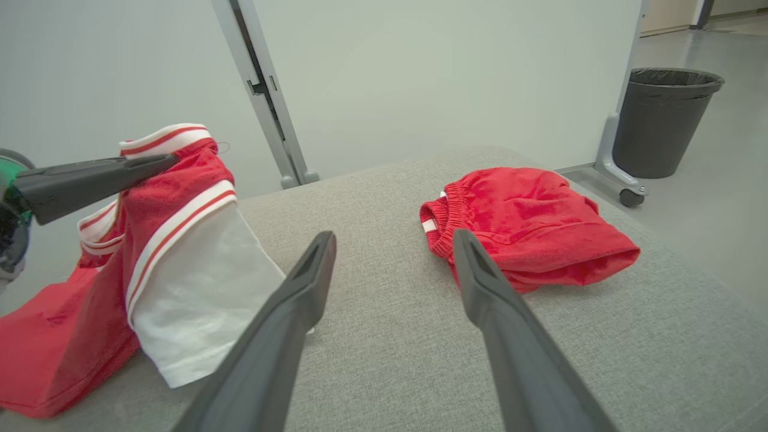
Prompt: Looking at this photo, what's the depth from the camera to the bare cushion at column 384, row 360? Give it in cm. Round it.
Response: I'd estimate 24 centimetres.

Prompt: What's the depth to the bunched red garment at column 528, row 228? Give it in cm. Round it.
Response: Approximately 26 centimetres.

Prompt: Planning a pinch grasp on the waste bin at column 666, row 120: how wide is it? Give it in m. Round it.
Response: Just about 0.24 metres.

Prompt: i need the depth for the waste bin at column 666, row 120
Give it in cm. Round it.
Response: Depth: 89 centimetres.

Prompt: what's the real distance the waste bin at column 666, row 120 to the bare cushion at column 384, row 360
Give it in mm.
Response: Roughly 1177 millimetres in a straight line.

